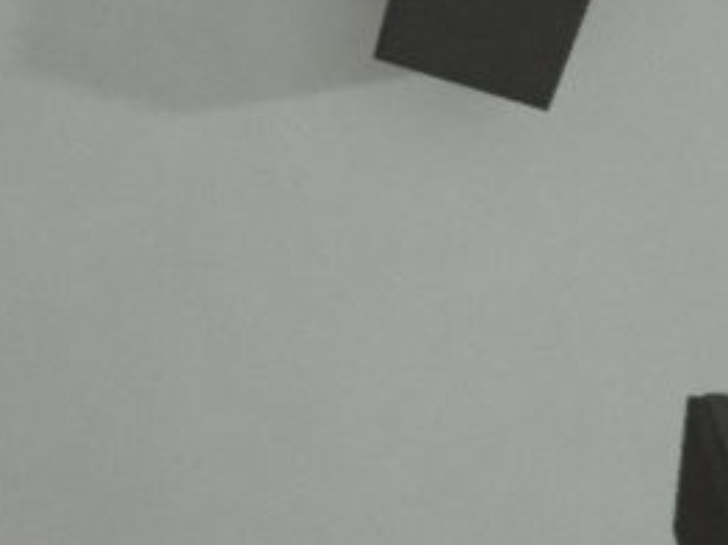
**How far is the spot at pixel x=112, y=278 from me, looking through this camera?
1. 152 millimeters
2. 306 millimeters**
2. 306 millimeters

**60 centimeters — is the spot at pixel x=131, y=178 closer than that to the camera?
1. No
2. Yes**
2. Yes

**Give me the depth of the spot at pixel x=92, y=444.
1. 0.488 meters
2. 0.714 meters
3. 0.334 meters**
3. 0.334 meters

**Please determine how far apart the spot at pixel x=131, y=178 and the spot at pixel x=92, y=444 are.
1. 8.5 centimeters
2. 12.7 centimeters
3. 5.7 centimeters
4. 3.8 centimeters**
1. 8.5 centimeters

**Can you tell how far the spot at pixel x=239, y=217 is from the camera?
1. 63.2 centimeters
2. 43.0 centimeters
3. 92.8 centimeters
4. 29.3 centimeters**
4. 29.3 centimeters

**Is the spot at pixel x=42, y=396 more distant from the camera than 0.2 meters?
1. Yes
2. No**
1. Yes

